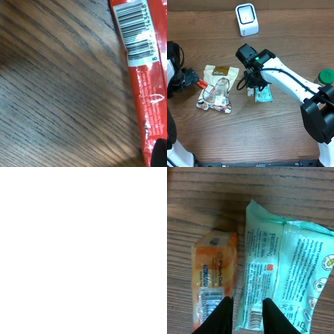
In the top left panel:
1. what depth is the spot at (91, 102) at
13.4 cm
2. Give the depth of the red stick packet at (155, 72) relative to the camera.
12.3 cm
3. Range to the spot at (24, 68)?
12.0 cm
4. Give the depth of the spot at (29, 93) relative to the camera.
12.7 cm
